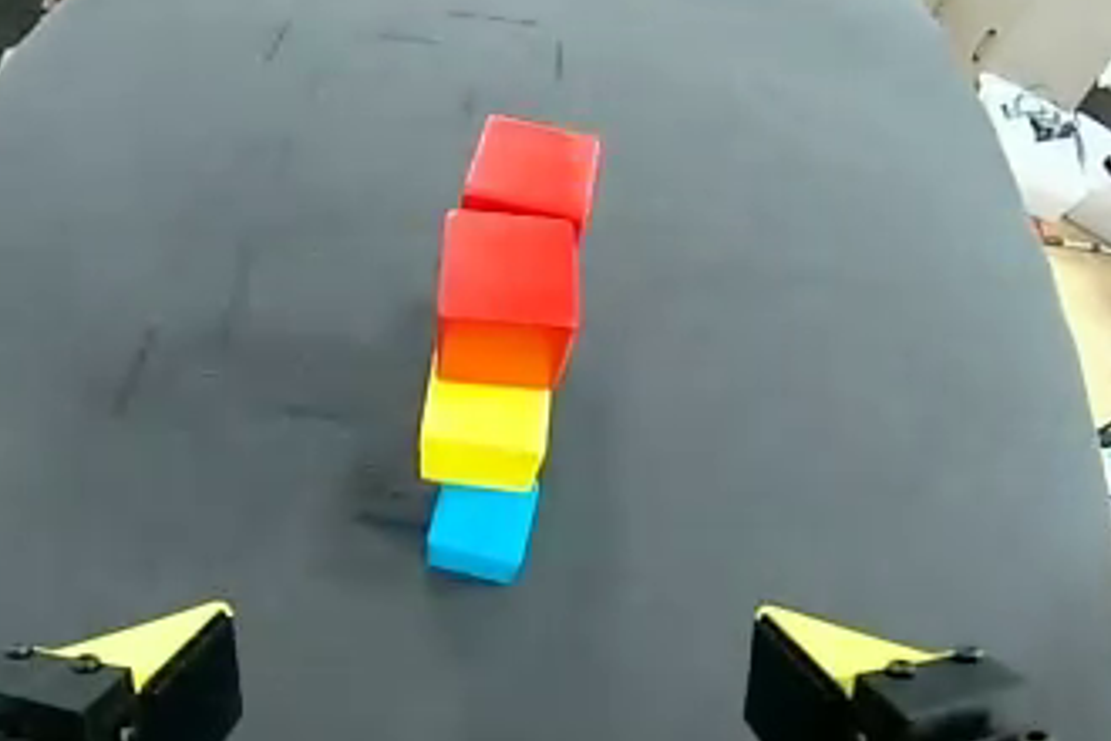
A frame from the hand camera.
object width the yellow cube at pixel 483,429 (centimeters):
3.1
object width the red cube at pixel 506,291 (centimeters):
3.2
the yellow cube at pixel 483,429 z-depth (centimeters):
17.1
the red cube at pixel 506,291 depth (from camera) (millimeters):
159
